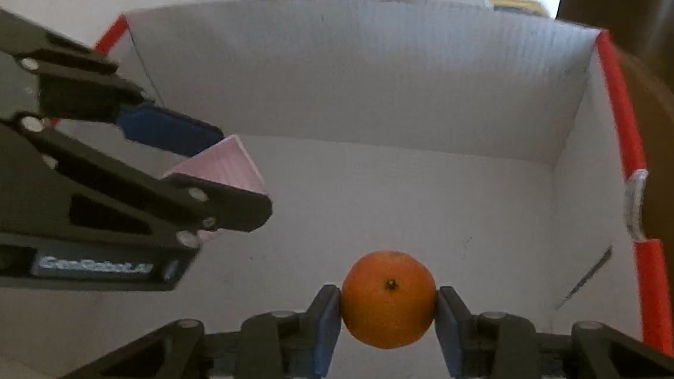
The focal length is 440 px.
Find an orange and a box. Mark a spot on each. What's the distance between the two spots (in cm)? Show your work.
Orange: at (387, 297), depth ≈ 12.8 cm
Box: at (473, 140), depth ≈ 26.7 cm
Difference in the image plane ≈ 8.2 cm
Depth difference = 26.7 - 12.8 = 13.9 cm
Total distance = √(difference in the image plane² + depth difference²) = √(8.2² + 13.9²) = 16.1 cm
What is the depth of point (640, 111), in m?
0.276
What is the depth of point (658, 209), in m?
0.249
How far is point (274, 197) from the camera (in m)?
0.266
